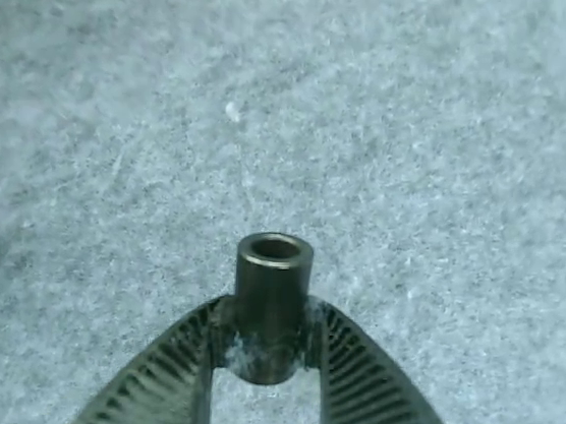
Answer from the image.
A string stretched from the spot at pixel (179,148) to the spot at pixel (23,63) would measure 84 mm.
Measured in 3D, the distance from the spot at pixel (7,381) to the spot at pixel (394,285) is 166 mm.
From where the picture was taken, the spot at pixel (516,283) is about 173 mm away.
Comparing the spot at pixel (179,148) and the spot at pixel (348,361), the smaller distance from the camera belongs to the spot at pixel (348,361).
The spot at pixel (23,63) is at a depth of 210 mm.
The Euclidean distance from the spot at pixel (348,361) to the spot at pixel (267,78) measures 132 mm.
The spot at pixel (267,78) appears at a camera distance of 194 mm.
